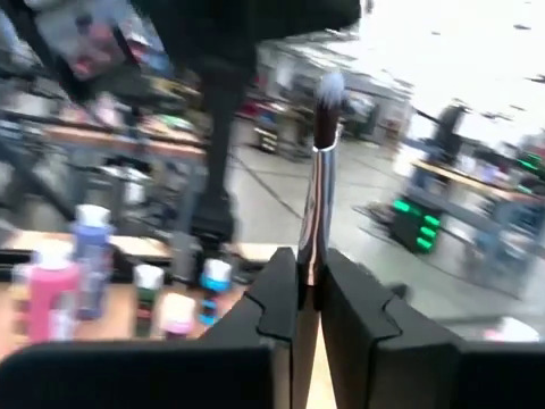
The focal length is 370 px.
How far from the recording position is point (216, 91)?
516mm

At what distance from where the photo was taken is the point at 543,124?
3.81 meters

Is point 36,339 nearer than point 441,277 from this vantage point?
Yes

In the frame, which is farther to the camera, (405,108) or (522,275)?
(405,108)

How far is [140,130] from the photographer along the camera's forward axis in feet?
6.53

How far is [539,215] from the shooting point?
328.2 centimetres

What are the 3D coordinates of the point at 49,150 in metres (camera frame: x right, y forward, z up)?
(-1.028, 1.697, 0.249)

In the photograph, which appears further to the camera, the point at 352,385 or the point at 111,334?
the point at 111,334

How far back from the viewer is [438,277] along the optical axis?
10.360 ft

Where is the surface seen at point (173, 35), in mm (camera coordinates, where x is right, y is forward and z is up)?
(-40, 146, 67)

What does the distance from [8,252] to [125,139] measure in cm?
125.2

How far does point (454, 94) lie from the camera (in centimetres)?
425.6

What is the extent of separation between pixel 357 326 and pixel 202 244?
625 millimetres

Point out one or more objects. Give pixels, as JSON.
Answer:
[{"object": "brush", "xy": [319, 170]}]

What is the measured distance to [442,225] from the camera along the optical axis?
11.772 ft

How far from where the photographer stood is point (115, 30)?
149 mm

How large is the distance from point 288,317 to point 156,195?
306.3 cm

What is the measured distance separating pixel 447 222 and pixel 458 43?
6.631ft
